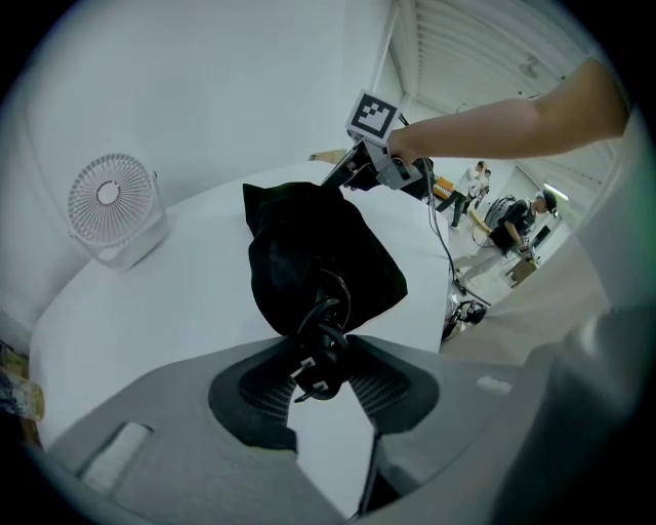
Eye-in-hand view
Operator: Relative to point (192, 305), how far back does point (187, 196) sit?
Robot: 20 cm
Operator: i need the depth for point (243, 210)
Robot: 30 cm
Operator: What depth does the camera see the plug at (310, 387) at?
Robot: 9 cm
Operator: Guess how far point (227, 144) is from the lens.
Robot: 39 cm
